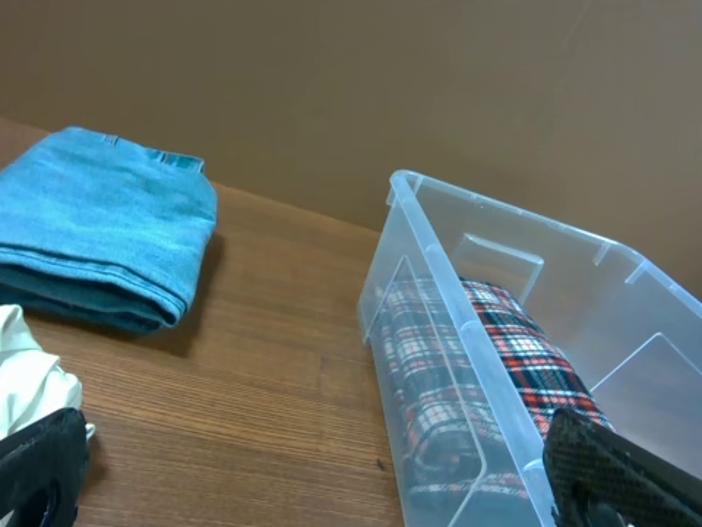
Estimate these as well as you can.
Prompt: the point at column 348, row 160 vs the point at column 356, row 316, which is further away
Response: The point at column 348, row 160

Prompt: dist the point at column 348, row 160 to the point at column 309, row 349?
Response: 28.3 centimeters

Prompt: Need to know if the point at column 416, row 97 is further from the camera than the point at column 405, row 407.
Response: Yes

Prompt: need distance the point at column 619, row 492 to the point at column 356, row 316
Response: 37.7 centimeters

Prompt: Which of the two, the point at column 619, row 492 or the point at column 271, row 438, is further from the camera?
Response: The point at column 271, row 438

